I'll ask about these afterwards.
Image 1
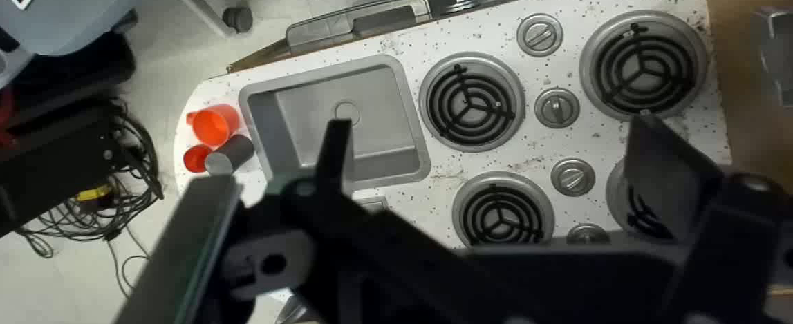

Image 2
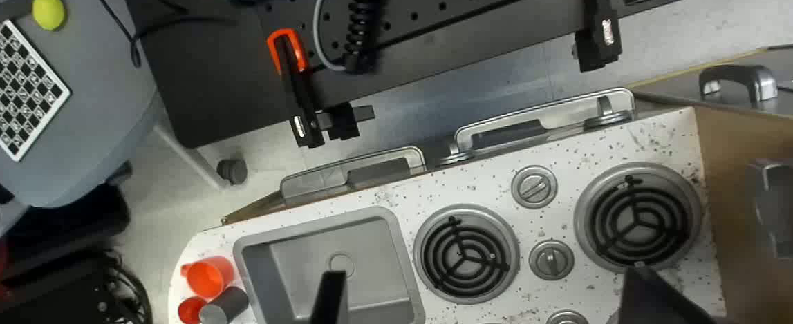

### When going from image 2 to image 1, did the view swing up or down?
down

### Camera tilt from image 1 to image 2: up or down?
up

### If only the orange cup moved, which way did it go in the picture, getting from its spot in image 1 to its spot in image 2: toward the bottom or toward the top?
toward the bottom

